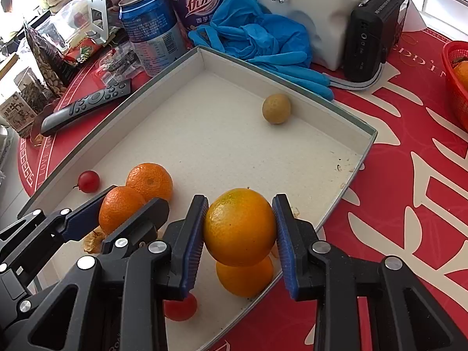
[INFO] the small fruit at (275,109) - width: 2.5 centimeters
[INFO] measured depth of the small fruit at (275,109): 20.4 centimeters
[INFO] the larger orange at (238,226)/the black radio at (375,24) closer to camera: the larger orange
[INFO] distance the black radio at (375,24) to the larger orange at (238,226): 19.9 centimeters
